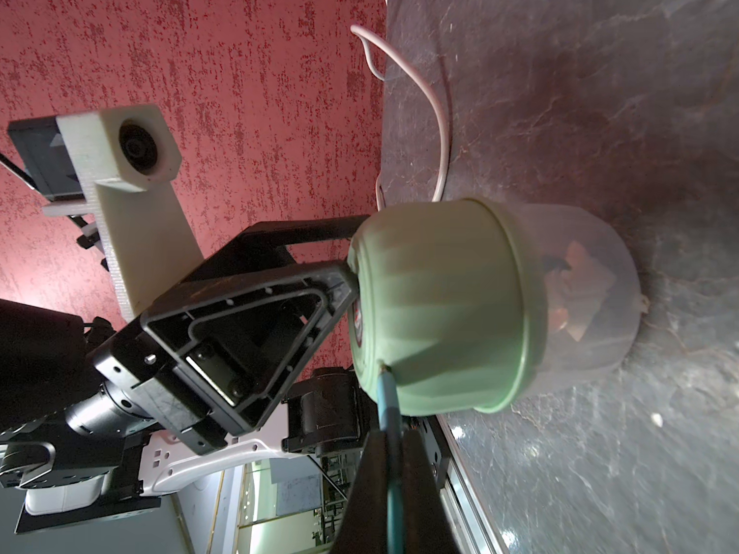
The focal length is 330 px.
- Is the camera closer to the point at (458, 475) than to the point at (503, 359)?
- nope
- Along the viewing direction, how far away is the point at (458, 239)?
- 4.5 in
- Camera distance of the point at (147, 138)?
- 6.1 in
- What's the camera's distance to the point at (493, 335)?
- 4.3 in
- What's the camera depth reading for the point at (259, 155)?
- 22.1 in
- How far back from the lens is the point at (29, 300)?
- 23.2 in
